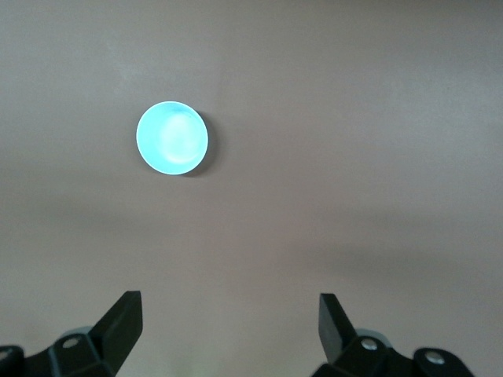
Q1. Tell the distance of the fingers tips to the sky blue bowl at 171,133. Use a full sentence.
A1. The sky blue bowl at 171,133 is located 42.4 centimetres from the end effector's fingertips.

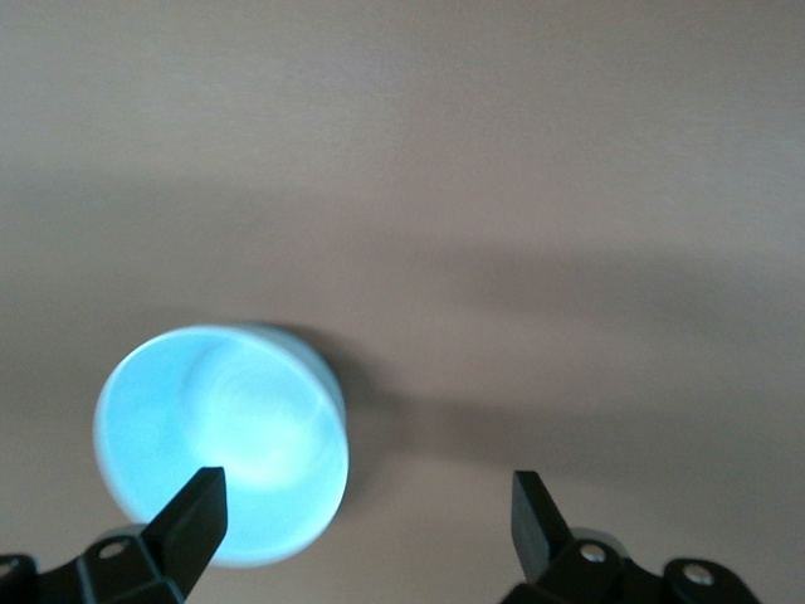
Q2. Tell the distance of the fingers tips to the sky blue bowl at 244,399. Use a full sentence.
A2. The sky blue bowl at 244,399 is located 11.8 centimetres from the end effector's fingertips.

